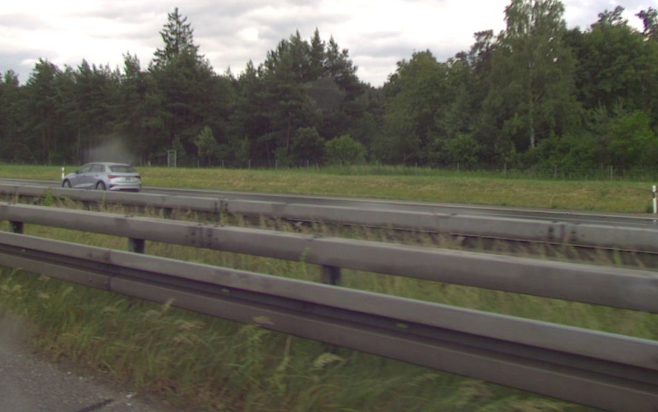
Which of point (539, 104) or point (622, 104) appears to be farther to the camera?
point (622, 104)

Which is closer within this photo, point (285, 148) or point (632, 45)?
point (632, 45)

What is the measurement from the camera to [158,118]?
249ft

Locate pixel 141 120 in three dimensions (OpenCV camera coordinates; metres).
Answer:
(-21.89, -9.73, 77.22)

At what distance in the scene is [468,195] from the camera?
3850 centimetres

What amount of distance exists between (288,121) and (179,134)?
66.7 ft

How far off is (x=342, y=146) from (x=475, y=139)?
1140cm

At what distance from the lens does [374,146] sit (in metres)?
64.8

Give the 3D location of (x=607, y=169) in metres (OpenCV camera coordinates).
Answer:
(18.71, -2.49, 46.63)

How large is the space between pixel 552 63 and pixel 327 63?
24.6m

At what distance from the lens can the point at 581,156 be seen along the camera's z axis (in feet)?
152

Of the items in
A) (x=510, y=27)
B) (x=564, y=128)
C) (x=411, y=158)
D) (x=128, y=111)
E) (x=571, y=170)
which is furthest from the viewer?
(x=128, y=111)

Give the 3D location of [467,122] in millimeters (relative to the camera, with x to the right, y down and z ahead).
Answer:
(11211, -6650, 55205)

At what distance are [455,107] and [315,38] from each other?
20.0 m

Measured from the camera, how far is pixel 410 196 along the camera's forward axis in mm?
40294

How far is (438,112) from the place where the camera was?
218 feet

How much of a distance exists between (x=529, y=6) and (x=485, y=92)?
12144 mm

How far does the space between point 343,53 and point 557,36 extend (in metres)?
24.3

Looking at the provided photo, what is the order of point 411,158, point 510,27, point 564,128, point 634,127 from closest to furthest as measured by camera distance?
point 634,127 → point 510,27 → point 564,128 → point 411,158

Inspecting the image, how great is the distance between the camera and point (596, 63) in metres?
57.4

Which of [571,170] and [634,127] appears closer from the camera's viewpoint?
[634,127]

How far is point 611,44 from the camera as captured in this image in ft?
187

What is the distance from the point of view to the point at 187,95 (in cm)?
7805
